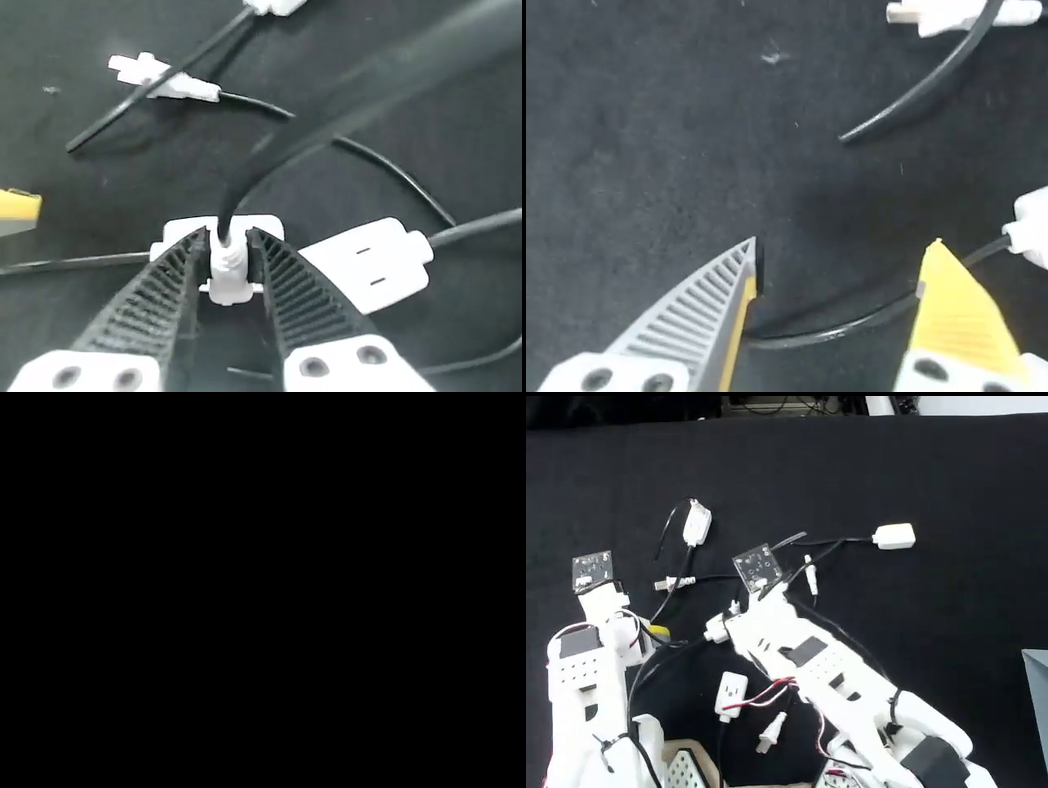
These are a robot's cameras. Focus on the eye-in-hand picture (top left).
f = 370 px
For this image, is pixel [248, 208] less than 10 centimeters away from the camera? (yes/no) No.
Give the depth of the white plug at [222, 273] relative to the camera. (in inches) About 4.8 inches.
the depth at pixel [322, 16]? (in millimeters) About 194 millimeters.
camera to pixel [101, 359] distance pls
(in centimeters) About 7.4 centimeters.
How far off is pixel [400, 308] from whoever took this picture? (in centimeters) About 14.8 centimeters.
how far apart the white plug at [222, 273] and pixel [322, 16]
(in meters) About 0.146 meters.
